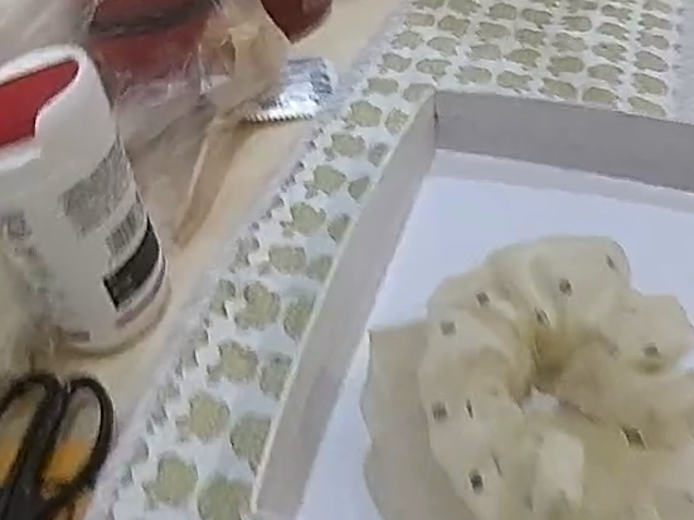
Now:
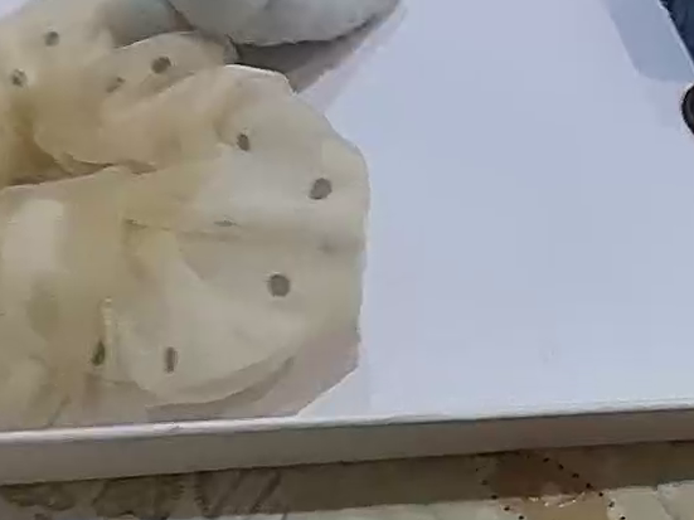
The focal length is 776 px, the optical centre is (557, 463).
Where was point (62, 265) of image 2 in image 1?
[580, 491]
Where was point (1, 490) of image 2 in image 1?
out of view
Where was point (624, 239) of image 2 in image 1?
out of view
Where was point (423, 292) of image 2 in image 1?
out of view
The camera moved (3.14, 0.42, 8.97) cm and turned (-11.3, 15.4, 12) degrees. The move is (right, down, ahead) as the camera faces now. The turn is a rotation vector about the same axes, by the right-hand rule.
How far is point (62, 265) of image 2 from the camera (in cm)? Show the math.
Match in image 1: (580, 491)
Lens distortion: too large to triangulate
Depth by eye ~ 11.2 cm
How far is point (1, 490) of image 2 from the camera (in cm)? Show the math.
Match in image 1: out of view, so can't triangulate
Depth by eye ~ 12.6 cm
